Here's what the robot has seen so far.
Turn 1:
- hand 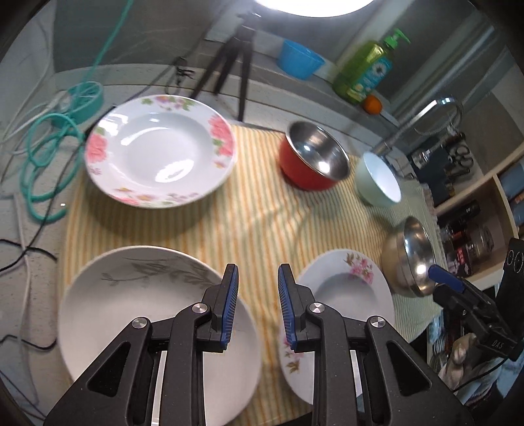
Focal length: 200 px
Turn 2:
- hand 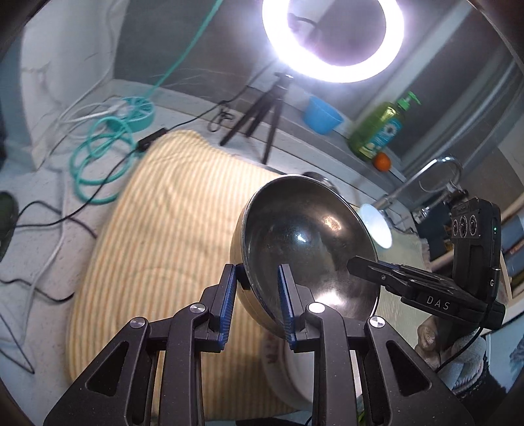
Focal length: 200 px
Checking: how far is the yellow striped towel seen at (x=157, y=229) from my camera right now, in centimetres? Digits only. 22.9
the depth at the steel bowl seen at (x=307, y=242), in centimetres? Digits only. 19.1
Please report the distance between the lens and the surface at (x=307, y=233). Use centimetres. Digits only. 19.2
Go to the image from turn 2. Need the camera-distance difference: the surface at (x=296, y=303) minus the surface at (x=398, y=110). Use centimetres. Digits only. -31.6
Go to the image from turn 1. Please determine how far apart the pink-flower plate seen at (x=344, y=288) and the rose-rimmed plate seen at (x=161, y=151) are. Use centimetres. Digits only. 28.2
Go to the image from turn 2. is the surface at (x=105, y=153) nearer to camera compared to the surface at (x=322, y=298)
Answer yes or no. No
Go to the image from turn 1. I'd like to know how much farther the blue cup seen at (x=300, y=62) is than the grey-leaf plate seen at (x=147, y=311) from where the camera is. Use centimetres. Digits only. 18.3
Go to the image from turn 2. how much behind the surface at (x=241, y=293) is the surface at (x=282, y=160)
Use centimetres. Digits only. 36.1
